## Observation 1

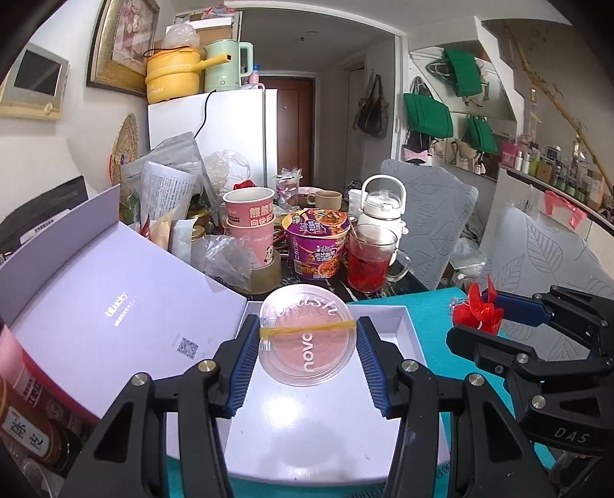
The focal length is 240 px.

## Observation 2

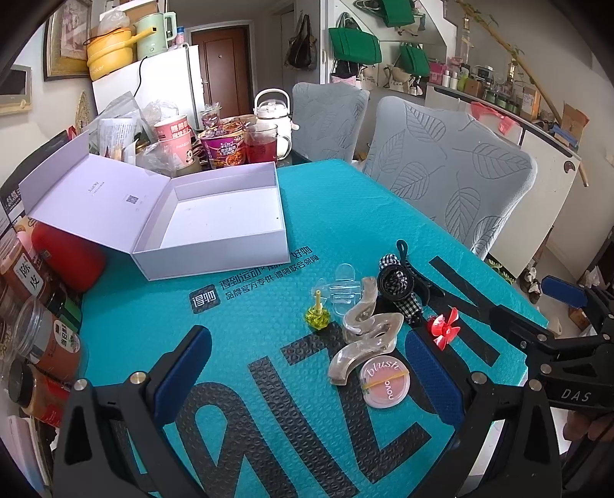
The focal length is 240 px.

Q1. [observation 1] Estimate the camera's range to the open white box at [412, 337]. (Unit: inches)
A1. 10

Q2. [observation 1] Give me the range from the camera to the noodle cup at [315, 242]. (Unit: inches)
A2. 16

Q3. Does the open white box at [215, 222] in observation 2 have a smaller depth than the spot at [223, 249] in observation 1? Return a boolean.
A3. false

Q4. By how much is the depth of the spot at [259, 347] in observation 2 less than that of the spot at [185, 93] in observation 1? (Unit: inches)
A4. 15

